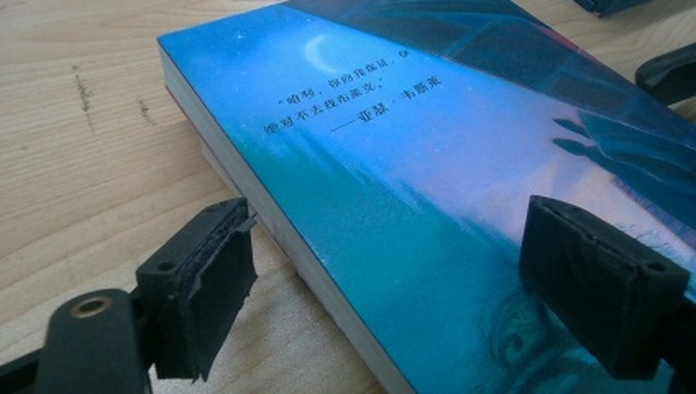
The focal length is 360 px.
farther target (point x=43, y=279, point x=311, y=210):
point x=43, y=279
Distance (point x=598, y=84, point x=586, y=373) (mm):
120
distance from point x=214, y=91 to point x=311, y=210 (mm):
57
farthest of point x=586, y=373 and point x=214, y=91:
point x=214, y=91
point x=598, y=84 or point x=659, y=176 farther away:
point x=598, y=84
